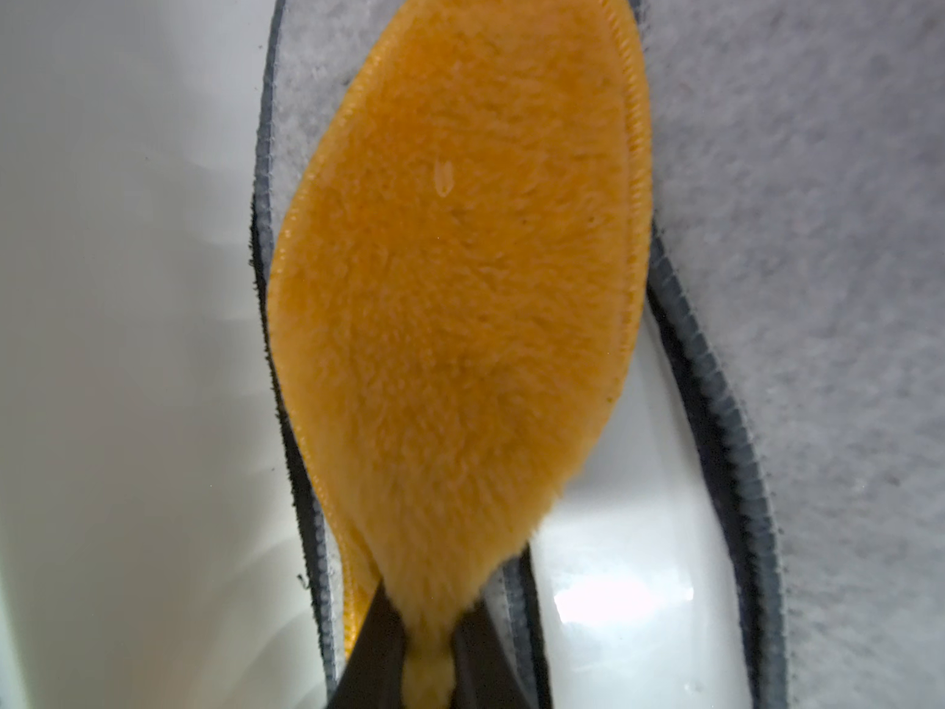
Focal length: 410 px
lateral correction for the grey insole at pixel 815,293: right: 8.0 cm
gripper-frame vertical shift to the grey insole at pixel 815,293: up: 5.9 cm
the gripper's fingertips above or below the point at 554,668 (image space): above
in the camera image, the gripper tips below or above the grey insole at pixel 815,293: below
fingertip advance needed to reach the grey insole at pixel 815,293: 1.8 cm
